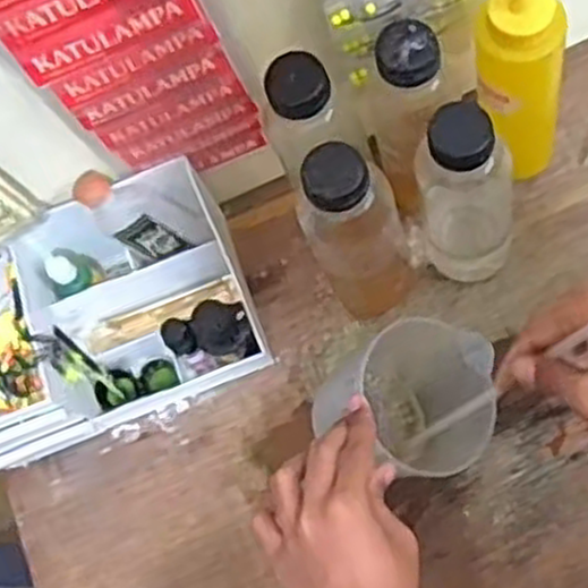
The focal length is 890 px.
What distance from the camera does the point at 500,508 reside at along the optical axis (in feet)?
2.06

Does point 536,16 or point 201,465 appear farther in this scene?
point 201,465

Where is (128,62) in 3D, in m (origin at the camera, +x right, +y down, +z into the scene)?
(-0.093, -0.132, 0.531)

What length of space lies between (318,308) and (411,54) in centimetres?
23.1

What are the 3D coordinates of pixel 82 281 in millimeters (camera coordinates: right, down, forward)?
(-161, -9, 711)

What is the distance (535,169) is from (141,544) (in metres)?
0.42

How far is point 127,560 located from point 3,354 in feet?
0.58

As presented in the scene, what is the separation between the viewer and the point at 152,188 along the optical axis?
69.0 centimetres

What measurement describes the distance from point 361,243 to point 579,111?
25.6 centimetres

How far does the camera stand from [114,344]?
72.5 centimetres

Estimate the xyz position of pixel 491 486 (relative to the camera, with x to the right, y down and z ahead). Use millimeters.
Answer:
(144, 141, 636)

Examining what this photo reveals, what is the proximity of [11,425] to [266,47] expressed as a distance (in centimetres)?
31.4

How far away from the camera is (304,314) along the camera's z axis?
27.94 inches

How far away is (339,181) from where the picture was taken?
53.1cm

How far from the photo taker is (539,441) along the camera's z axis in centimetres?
64.1

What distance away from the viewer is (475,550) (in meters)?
0.62

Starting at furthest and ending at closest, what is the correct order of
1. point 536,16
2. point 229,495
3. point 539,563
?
point 229,495 → point 539,563 → point 536,16

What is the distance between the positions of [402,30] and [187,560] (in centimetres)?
40.8

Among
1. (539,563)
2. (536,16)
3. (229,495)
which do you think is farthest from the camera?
(229,495)

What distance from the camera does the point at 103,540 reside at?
691mm

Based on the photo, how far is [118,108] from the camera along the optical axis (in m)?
0.57

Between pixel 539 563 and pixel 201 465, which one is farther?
pixel 201 465
